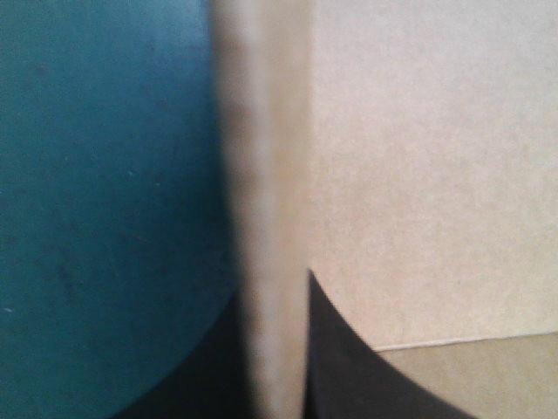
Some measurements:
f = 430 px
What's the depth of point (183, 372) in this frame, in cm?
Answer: 7.1 cm
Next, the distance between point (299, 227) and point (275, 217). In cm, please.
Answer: 1.0 cm
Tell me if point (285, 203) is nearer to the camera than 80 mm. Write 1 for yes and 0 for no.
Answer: 0
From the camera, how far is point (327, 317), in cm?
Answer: 8.9 cm
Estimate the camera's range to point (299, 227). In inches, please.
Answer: 6.6 in
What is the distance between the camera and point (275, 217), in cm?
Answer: 16.7 cm
